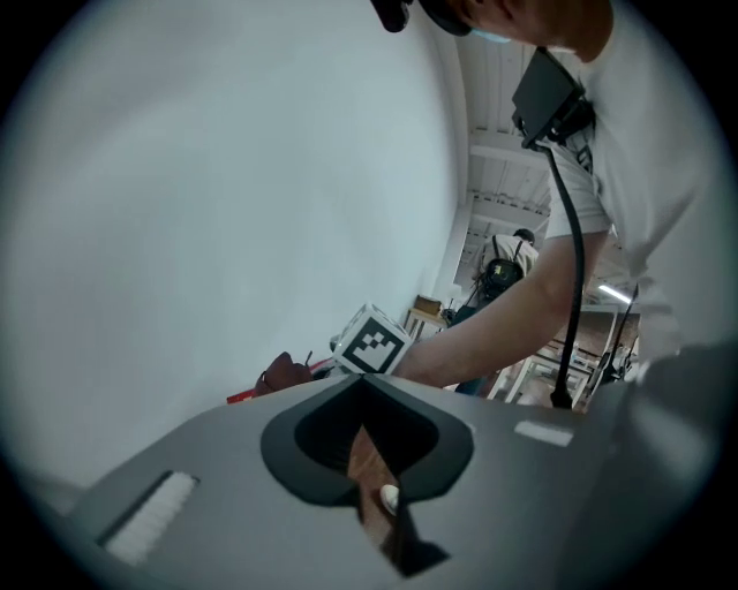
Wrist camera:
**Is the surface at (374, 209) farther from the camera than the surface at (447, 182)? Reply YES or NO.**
NO

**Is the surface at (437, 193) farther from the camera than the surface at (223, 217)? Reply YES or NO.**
YES

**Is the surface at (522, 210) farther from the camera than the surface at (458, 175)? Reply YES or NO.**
YES

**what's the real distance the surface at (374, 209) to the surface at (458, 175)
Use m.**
2.04 meters

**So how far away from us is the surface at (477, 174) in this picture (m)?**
2.07 meters

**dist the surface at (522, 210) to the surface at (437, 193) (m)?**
2.51 meters

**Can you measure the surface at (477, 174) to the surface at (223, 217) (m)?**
3.12 meters

